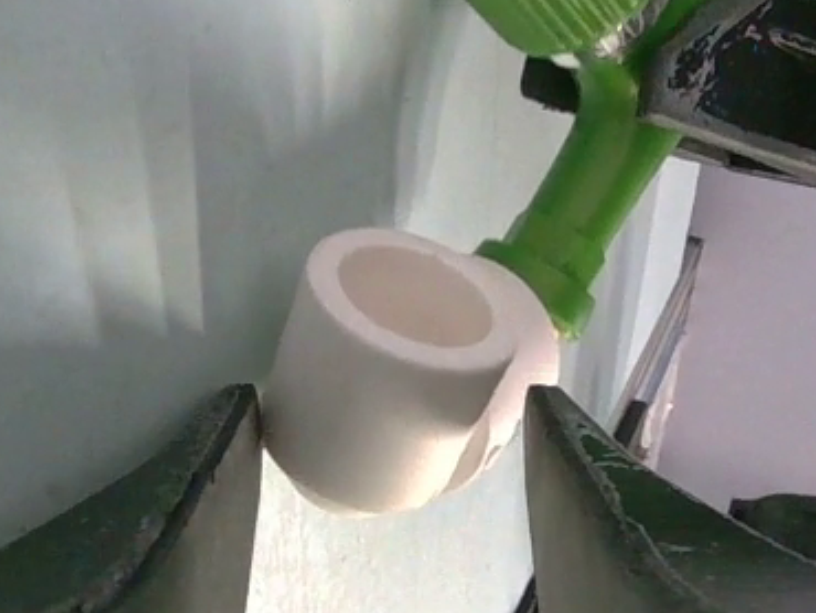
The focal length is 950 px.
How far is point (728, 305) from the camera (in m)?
0.794
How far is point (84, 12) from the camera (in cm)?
10.2
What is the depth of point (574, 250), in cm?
18.5
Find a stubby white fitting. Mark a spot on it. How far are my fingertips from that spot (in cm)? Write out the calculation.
Where the fingertips would meet: at (397, 402), depth ≈ 14.9 cm
Stubby white fitting: at (415, 351), depth ≈ 13.5 cm
Ahead = object depth − fingertip depth = 13.5 − 14.9 = -1.4 cm
Right of the fingertips ≈ 0.3 cm
Down from the fingertips ≈ -0.9 cm
Straight-line distance = √(ahead² + right² + down²) = √((-1.4)² + 0.3² + (-0.9)²) = 1.7 cm
